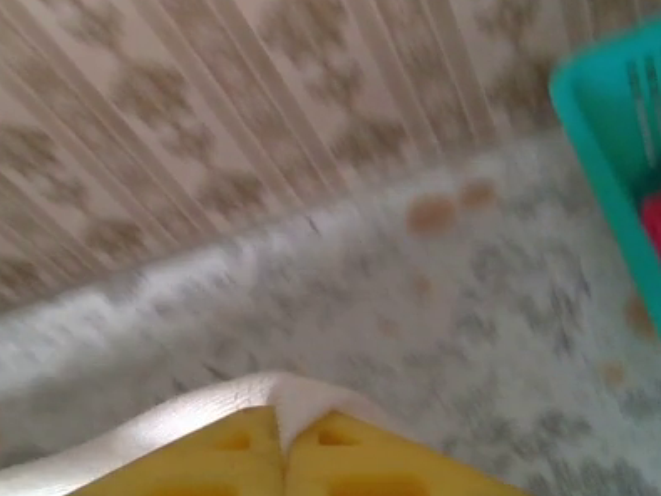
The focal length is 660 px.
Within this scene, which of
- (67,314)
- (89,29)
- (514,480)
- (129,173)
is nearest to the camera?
(514,480)

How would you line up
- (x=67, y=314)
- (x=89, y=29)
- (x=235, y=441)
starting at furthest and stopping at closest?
(x=67, y=314), (x=89, y=29), (x=235, y=441)

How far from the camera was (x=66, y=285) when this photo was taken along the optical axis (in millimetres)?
687

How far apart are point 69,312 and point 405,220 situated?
35.9 centimetres

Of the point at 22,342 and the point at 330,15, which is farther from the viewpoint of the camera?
the point at 22,342

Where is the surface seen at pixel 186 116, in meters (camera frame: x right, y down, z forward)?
(-0.124, -0.113, 0.546)

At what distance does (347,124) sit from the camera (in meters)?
0.565

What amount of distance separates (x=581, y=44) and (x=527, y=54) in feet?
0.134

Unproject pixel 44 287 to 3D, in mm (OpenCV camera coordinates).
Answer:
(-327, 45, 726)

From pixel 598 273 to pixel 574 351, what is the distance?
2.29 inches

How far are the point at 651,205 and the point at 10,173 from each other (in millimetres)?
525

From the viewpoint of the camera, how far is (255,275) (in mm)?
580

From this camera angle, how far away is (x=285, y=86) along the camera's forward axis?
52.7 cm

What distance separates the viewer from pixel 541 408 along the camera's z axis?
422mm

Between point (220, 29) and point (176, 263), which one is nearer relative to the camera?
point (220, 29)

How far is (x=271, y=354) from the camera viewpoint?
0.527 m

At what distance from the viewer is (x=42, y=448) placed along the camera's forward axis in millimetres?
569

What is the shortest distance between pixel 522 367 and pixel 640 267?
12.7cm

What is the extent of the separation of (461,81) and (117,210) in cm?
34.6

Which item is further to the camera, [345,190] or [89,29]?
[345,190]

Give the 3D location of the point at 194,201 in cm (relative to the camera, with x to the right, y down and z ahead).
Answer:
(-13.3, -4.5, 62.8)

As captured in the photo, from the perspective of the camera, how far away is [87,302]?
653 millimetres

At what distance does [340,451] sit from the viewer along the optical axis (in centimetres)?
7.9
